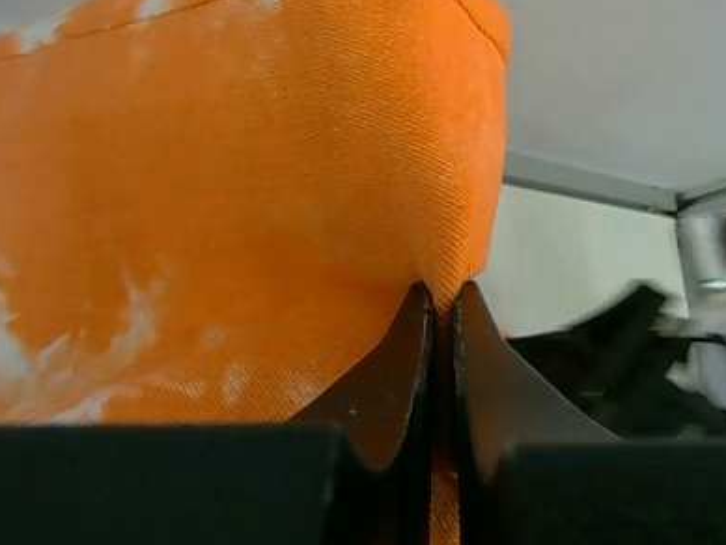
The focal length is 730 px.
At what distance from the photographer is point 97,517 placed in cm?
3.4

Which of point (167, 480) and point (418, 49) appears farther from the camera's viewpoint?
point (418, 49)

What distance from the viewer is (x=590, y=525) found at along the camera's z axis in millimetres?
31

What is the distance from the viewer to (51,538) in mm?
34

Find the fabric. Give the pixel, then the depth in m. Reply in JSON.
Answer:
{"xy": [178, 167], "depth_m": 0.171}

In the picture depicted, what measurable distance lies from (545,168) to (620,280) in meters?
0.121

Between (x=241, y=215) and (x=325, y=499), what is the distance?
13.1cm

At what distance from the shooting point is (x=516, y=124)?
0.527m

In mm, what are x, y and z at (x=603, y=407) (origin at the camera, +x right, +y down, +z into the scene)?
(97, 55, 292)

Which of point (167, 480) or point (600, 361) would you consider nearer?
point (167, 480)

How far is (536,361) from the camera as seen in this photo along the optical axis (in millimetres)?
312

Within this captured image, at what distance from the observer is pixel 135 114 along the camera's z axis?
180 millimetres

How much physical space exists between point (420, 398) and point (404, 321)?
30 mm

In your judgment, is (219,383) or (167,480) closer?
(167,480)

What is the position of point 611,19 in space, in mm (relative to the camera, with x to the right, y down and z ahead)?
(137, -139, 381)

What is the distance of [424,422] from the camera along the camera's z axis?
0.082 m

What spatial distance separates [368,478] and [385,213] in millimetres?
97

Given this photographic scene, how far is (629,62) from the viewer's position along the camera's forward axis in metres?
0.433
